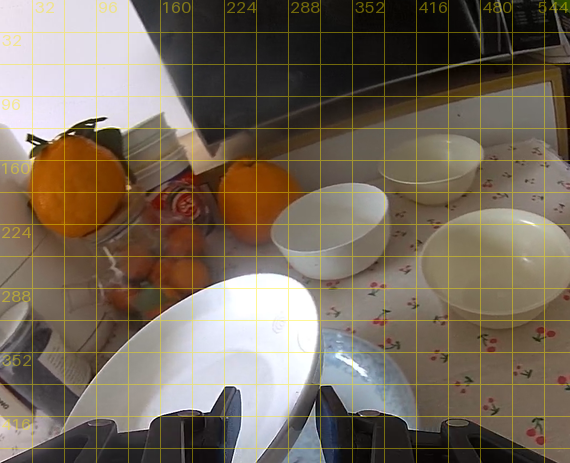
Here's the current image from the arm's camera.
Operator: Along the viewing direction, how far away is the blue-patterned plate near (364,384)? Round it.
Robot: 24 centimetres
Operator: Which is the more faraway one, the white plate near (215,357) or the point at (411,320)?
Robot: the point at (411,320)
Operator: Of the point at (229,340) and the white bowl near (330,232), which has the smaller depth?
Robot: the point at (229,340)
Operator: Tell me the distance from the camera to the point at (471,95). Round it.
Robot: 45 centimetres
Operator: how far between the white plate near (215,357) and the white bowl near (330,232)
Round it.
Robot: 23 centimetres
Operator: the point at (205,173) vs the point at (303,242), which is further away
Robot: the point at (205,173)
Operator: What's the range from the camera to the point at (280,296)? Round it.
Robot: 19 centimetres
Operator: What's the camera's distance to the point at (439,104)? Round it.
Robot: 46 centimetres
